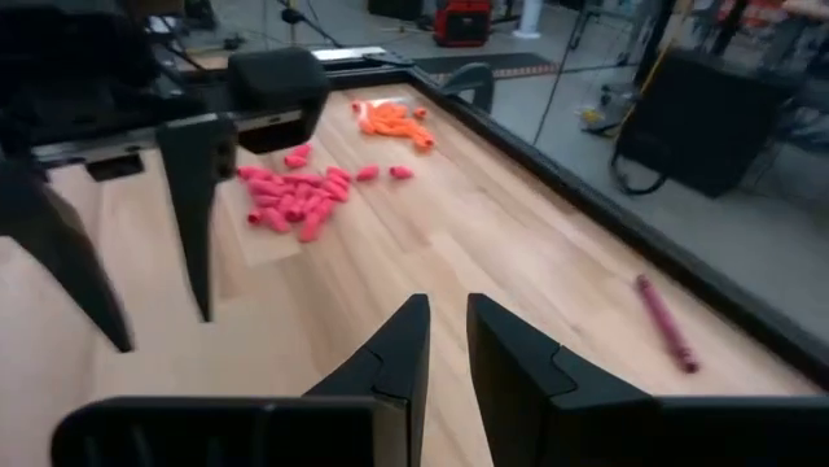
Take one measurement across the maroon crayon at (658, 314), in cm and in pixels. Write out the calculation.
Actual size ≈ 7.9 cm
Opposite edges: (637, 276), (691, 372)
Apparent size = √((691 - 637)² + (372 - 276)²) = 110 px
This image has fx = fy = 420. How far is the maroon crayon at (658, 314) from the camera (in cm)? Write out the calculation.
Distance = focal length × actual size / apparent size = 420 × 7.9 / 110 = 30.2 cm
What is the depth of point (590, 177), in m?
2.138
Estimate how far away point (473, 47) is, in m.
3.729
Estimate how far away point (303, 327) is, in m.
0.266
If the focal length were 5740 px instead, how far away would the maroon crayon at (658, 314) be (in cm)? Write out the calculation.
Distance = focal length × actual size / apparent size = 5740 × 7.9 / 110 = 412.2 cm
